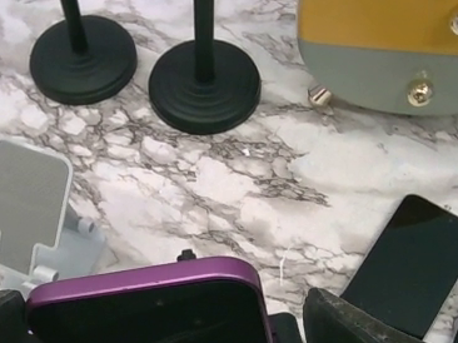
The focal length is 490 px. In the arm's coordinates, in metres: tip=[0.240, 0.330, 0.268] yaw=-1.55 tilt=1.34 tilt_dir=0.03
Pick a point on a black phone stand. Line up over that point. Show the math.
Black phone stand: at (84, 59)
Where the gripper would land: (162, 303)
Error right in the image ≈ -0.103 m
Error up in the image ≈ 0.339 m
Image right, in the arm's axes = (cos(yaw), sin(yaw)) = (cos(-1.55), sin(-1.55)) = (0.021, -1.000)
Image up, in the arm's axes = (-sin(yaw), cos(yaw)) = (1.000, 0.021)
Move = error right × image right + error up × image up = -0.103 × (0.021, -1.000) + 0.339 × (1.000, 0.021) = (0.337, 0.110) m
Target = tip + move = (0.240, 0.330) + (0.337, 0.110) = (0.577, 0.440) m
Length of the move = √(0.337² + 0.110²) = 0.354 m
Already lined up (within 0.02 m)? 0.354 ≥ 0.02, so no
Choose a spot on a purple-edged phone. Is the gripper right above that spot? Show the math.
Purple-edged phone: at (168, 338)
Where the gripper would land: (162, 303)
Error right in the image ≈ 0.001 m
Error up in the image ≈ -0.008 m
Image right, in the arm's axes = (cos(yaw), sin(yaw)) = (cos(-1.55), sin(-1.55)) = (0.021, -1.000)
Image up, in the arm's axes = (-sin(yaw), cos(yaw)) = (1.000, 0.021)
Move = error right × image right + error up × image up = 0.001 × (0.021, -1.000) + (-0.008) × (1.000, 0.021) = (-0.008, -0.001) m
Target = tip + move = (0.240, 0.330) + (-0.008, -0.001) = (0.232, 0.329) m
Length of the move = √((-0.008)² + (-0.001)²) = 0.008 m
Lined up (within 0.02 m)? 0.008 < 0.02, so yes
